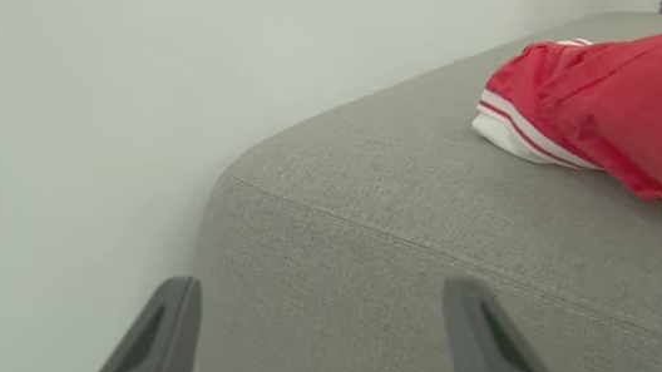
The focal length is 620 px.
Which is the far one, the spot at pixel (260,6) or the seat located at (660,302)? The spot at pixel (260,6).
